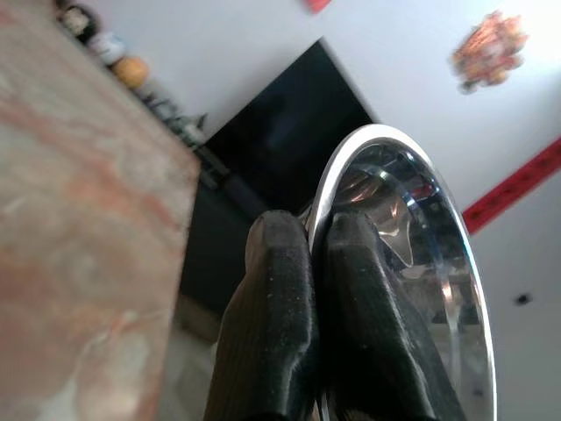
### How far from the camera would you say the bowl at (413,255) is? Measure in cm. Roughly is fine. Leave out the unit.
18

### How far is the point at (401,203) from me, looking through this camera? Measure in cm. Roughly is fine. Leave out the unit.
17

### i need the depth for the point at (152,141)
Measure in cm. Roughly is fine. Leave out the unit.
76

